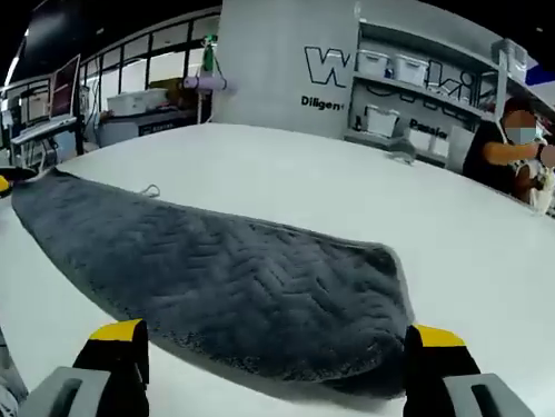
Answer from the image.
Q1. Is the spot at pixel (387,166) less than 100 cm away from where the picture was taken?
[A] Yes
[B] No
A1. [A] Yes

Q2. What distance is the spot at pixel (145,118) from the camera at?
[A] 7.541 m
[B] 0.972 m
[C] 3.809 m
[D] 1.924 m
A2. [D] 1.924 m

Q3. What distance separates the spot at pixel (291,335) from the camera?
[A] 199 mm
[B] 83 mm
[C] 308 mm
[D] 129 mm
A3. [D] 129 mm

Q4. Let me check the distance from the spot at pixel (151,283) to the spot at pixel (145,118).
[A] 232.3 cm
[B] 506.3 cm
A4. [A] 232.3 cm

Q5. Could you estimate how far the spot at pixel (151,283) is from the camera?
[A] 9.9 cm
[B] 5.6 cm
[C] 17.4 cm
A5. [C] 17.4 cm

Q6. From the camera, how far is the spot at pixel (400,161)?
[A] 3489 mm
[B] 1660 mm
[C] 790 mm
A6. [C] 790 mm

